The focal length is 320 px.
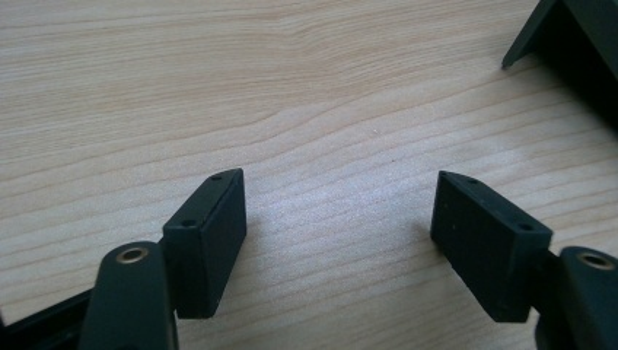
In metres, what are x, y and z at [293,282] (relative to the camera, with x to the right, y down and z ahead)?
(-0.005, 0.035, 0.105)

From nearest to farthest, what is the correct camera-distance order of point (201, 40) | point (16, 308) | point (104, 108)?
1. point (16, 308)
2. point (104, 108)
3. point (201, 40)

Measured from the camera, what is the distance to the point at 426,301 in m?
0.102

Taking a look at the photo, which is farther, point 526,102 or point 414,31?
point 414,31

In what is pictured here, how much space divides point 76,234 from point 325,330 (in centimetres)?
9.3

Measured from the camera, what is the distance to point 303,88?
14.4 centimetres

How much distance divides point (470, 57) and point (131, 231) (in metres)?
0.168

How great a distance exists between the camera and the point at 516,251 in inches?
2.46

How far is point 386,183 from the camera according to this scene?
4.82 inches

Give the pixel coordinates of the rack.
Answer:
[576, 44]

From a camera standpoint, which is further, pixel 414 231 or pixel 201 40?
pixel 201 40

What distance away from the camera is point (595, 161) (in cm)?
12.8

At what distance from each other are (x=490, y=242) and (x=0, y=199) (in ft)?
0.530

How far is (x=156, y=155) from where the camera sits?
0.415 feet

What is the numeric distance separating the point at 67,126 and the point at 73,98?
0.050 feet

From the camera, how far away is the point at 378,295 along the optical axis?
4.05 inches

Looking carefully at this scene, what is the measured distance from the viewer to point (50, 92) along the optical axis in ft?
0.462

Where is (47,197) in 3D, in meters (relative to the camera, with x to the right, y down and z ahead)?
(-0.098, 0.008, 0.117)
